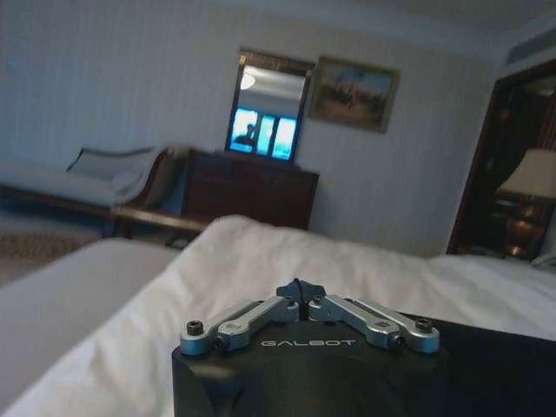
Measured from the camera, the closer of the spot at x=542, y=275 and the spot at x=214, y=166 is the spot at x=542, y=275.
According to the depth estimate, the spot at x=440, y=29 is 3.30 meters from the camera.
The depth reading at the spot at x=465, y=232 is 3.42 meters.
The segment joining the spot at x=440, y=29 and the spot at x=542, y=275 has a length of 2.88 meters.
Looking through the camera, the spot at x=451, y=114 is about 3.43 meters away.
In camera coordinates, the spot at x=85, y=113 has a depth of 3.38 meters.
